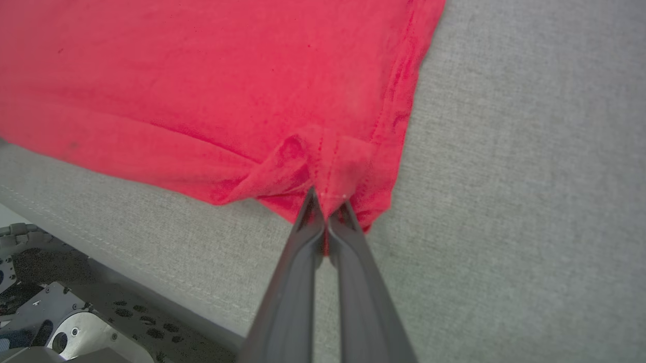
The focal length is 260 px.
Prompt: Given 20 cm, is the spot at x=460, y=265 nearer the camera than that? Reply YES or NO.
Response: YES

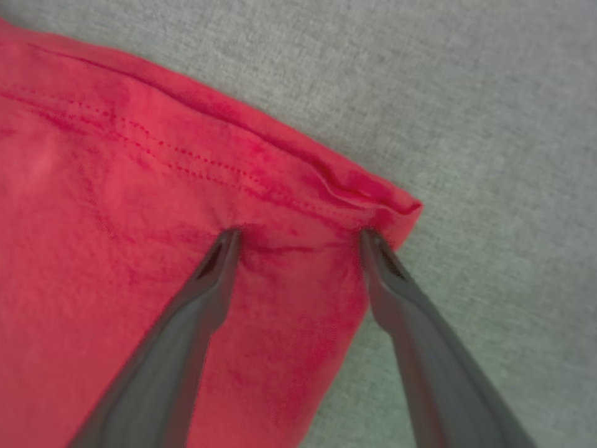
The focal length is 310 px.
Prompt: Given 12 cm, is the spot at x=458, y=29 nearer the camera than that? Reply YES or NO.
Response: YES

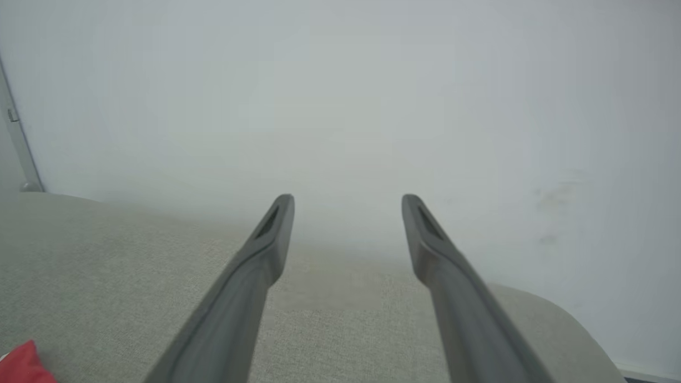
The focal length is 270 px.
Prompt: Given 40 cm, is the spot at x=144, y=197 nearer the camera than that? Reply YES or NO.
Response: NO

